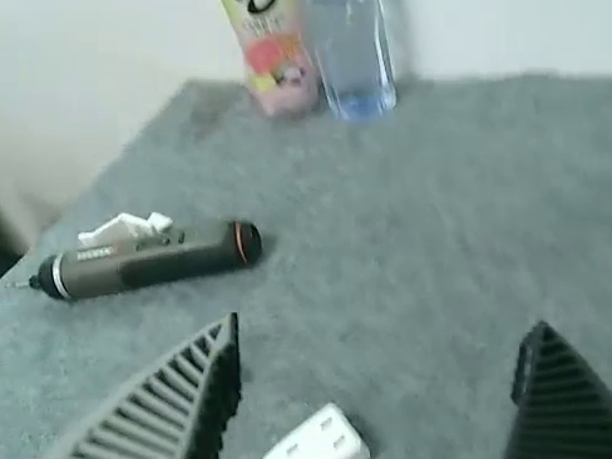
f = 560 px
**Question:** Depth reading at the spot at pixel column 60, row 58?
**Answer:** I'd estimate 28.4 inches.

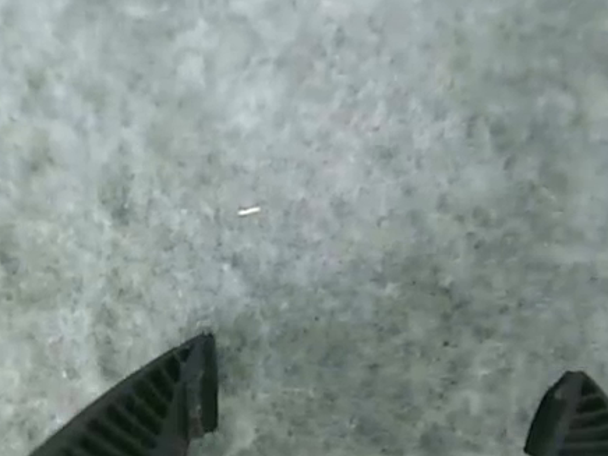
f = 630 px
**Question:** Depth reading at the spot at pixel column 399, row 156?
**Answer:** I'd estimate 5.0 inches.

